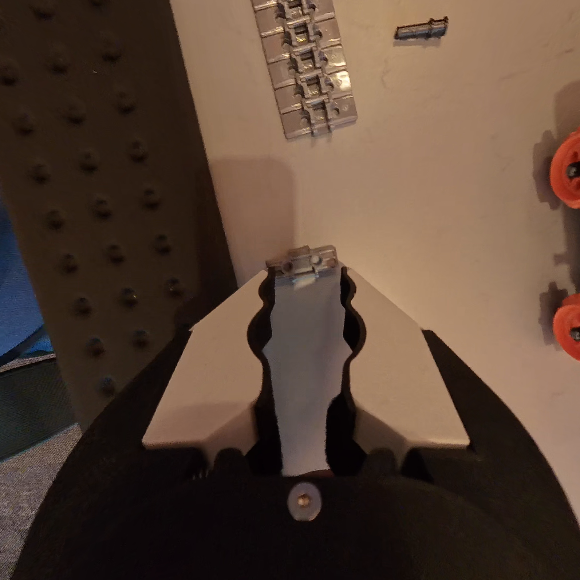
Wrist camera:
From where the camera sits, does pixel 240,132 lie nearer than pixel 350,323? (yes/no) no
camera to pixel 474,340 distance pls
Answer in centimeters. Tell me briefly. The depth is 16.3 cm.
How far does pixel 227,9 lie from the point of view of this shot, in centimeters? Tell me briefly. It's roughly 15.4 cm from the lens.
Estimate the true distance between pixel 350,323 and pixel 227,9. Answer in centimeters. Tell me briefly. I get 16.8 cm.
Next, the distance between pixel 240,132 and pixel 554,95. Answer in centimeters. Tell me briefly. About 16.5 cm apart.
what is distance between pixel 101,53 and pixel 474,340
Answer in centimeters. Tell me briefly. Straight line: 23.5 cm.
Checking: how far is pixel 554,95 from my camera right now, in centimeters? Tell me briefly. It's 14.8 cm away.
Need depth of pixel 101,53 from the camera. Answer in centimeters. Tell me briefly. Maybe 14.0 cm.
